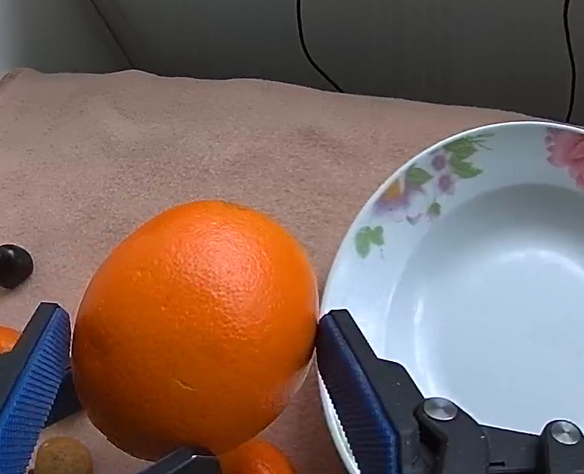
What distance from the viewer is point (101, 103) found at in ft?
1.046

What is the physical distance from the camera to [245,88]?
292mm

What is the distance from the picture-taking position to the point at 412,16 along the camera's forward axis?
1.133 feet

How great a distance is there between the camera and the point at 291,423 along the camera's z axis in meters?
0.185

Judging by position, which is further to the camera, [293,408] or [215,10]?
[215,10]

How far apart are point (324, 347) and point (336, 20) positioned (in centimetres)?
33.9

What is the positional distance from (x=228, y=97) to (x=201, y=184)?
0.230 feet

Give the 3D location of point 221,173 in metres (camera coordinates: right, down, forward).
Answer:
(-0.039, -0.036, 0.259)

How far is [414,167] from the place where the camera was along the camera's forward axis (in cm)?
19.6

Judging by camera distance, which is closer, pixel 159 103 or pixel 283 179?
pixel 283 179

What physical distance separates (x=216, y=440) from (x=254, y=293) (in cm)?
3.8

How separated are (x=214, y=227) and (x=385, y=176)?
144 millimetres

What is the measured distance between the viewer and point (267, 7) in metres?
0.389

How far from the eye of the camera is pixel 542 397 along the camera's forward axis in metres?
0.164

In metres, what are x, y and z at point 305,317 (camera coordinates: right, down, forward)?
(0.004, 0.020, 0.115)

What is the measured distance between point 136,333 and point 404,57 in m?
0.364

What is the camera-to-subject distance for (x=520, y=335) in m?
0.179

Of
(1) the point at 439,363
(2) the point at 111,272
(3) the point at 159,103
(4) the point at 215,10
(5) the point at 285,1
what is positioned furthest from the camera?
(4) the point at 215,10

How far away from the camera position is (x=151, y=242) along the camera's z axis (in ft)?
0.358

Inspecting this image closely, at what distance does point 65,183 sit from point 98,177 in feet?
0.089

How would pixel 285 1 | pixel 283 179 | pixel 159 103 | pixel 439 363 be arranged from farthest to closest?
pixel 285 1, pixel 159 103, pixel 283 179, pixel 439 363

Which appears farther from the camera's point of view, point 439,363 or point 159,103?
point 159,103

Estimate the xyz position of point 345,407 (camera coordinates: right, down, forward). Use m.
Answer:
(0.013, 0.038, 0.099)
